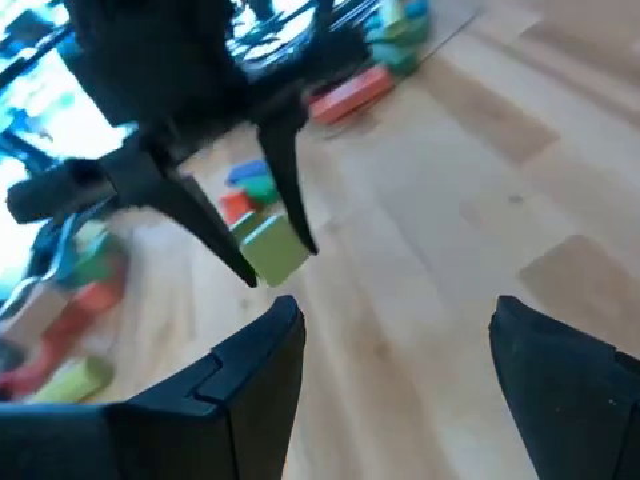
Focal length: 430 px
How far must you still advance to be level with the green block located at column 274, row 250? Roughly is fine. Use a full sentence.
The along-axis distance from the fingertips to the green block located at column 274, row 250 works out to 13 centimetres.

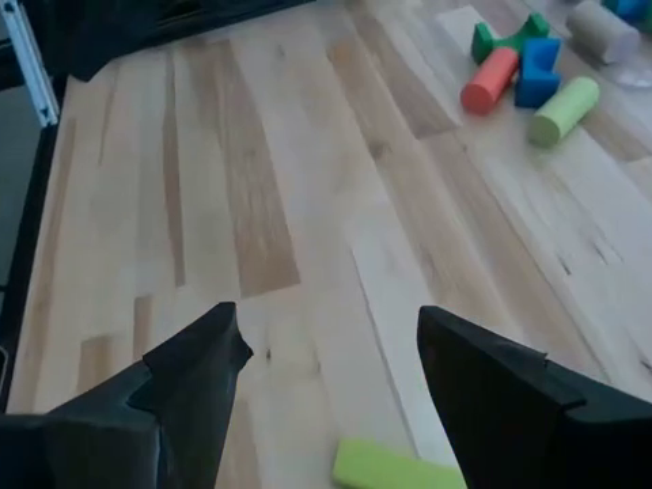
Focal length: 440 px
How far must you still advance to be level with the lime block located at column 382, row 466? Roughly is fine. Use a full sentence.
The along-axis distance from the fingertips to the lime block located at column 382, row 466 works out to 9 centimetres.

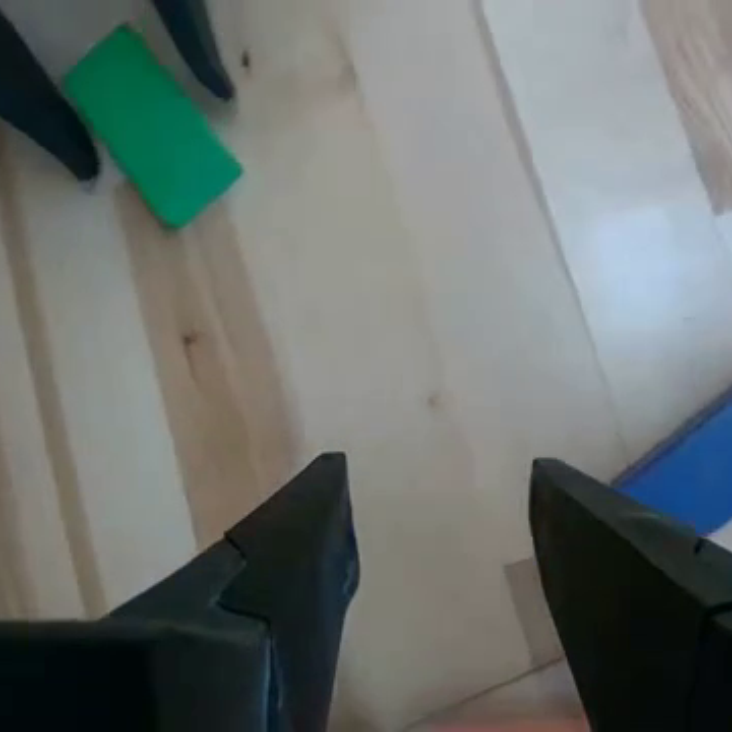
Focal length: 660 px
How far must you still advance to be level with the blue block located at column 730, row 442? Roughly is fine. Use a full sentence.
The along-axis distance from the fingertips to the blue block located at column 730, row 442 works out to 6 centimetres.

